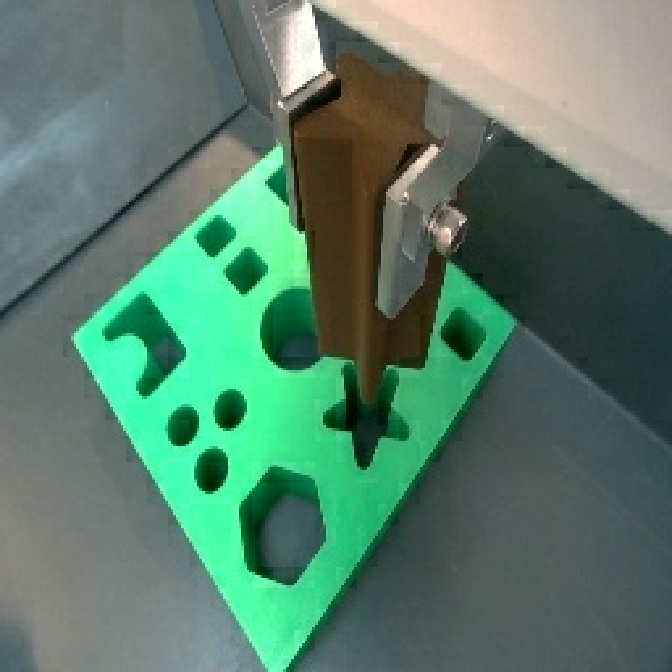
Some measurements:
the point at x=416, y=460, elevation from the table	50 millimeters.
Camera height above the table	301 millimeters.
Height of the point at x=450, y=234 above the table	218 millimeters.
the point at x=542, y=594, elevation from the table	0 millimeters.
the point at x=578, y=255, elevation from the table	69 millimeters.
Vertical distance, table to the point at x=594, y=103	260 millimeters.
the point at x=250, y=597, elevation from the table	50 millimeters.
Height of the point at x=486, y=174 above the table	77 millimeters.
